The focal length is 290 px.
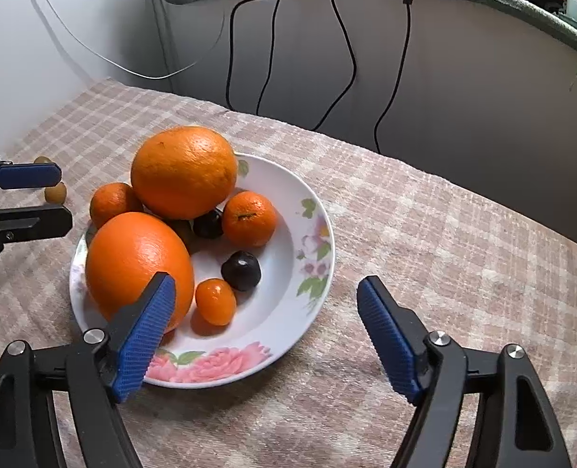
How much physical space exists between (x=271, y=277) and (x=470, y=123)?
0.323 metres

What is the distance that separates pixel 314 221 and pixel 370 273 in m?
0.056

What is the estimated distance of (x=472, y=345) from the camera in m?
0.162

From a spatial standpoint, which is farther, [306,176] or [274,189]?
[306,176]

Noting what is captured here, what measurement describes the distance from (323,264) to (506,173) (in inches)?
13.21

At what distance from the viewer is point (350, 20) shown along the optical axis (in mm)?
295

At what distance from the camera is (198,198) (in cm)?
16.6

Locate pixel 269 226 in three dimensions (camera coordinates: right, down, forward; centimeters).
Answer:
(-1.2, -0.5, 18.9)

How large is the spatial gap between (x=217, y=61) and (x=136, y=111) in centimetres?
20.3

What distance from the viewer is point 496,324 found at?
16.9cm

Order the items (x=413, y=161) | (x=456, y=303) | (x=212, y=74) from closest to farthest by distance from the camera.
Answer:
(x=456, y=303) < (x=413, y=161) < (x=212, y=74)

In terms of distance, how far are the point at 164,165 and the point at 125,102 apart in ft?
1.015

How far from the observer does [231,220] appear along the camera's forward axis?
186mm

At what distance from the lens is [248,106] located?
493 millimetres

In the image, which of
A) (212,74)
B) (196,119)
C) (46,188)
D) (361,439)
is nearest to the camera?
(361,439)

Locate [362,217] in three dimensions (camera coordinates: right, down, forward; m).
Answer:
(0.059, -0.013, 0.230)

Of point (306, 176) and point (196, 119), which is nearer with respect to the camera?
point (306, 176)

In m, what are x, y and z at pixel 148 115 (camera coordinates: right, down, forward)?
(-0.179, -0.150, 0.324)

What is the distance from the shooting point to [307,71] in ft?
1.265

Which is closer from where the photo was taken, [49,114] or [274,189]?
[274,189]

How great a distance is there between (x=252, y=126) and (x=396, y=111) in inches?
8.05

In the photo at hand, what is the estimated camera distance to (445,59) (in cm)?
26.9

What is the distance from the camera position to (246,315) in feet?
0.565
